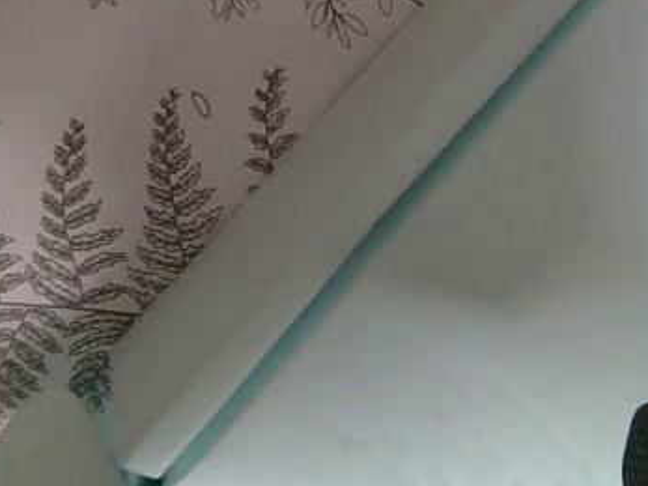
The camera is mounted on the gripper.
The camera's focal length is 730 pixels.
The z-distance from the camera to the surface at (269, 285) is 10.5 cm.
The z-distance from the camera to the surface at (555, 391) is 12.2 cm.
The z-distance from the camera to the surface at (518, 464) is 12.4 cm.
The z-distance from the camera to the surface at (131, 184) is 13.0 cm.
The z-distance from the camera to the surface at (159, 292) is 13.8 cm.
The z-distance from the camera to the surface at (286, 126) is 13.7 cm.
